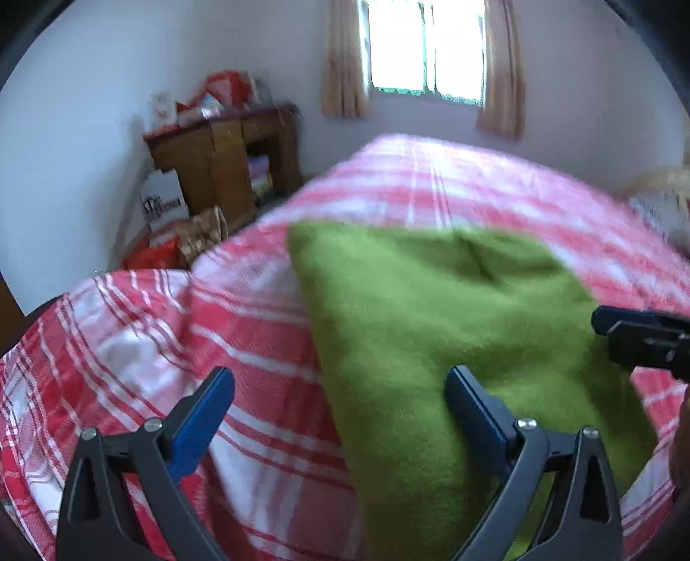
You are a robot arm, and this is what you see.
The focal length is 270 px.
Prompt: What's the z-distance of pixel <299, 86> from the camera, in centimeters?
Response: roughly 162.9 centimeters

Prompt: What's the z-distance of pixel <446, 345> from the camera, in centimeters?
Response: roughly 12.0 centimeters

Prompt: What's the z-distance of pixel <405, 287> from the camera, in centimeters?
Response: roughly 15.4 centimeters

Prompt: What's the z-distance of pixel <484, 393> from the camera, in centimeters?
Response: roughly 8.1 centimeters

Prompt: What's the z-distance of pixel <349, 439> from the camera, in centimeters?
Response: roughly 9.4 centimeters

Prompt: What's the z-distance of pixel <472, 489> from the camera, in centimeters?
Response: roughly 6.2 centimeters

